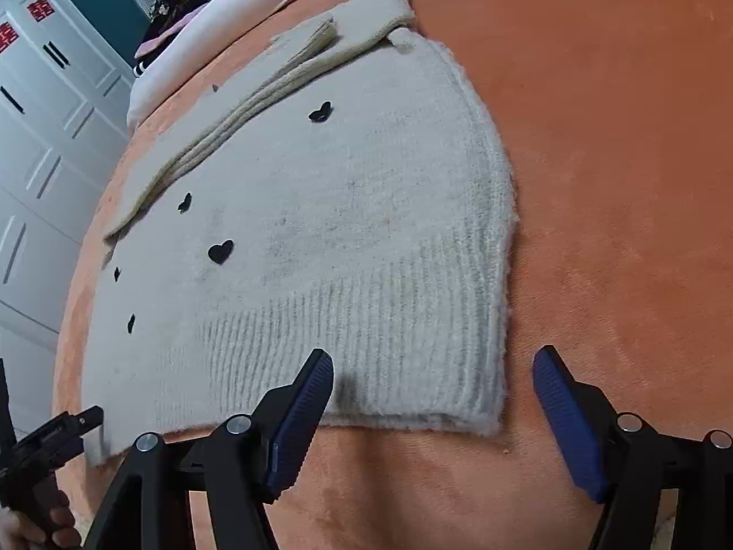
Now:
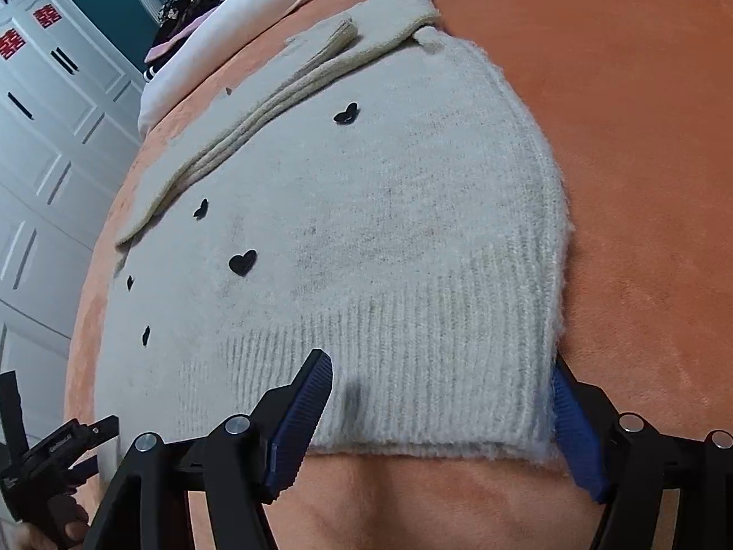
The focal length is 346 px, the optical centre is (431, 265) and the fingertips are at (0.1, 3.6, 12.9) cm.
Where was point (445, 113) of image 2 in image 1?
[409, 111]
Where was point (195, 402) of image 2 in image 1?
[174, 384]
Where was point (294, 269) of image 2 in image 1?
[266, 257]
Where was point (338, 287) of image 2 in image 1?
[304, 273]
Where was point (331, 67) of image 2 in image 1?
[310, 67]
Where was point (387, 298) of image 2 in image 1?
[345, 282]
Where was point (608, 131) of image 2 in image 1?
[561, 127]
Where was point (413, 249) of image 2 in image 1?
[371, 237]
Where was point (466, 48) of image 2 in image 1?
[434, 49]
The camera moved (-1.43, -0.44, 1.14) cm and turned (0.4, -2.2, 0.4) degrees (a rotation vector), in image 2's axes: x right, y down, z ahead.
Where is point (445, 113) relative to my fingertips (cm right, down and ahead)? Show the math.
Match in image 1: (409, 111)
Lens distortion: too large to triangulate
Depth ~ 17.9 cm
Right of the camera ~ 0.8 cm
Down from the camera ~ -8.5 cm
Offset = (right, down, depth) - fingertips = (0.8, -8.5, 17.9) - (0.1, 3.6, 12.9) = (0.7, -12.1, 5.0) cm
Would the fingertips close on that exact spot? no
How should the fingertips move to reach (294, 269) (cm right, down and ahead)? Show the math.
Match in image 1: (266, 257)
Lens distortion: too large to triangulate
Depth ~ 16.7 cm
Right of the camera ~ -7.0 cm
Down from the camera ~ 0.2 cm
Offset = (right, down, depth) - fingertips = (-7.0, 0.2, 16.7) - (0.1, 3.6, 12.9) = (-7.1, -3.4, 3.8) cm
Would the fingertips close on that exact spot? no
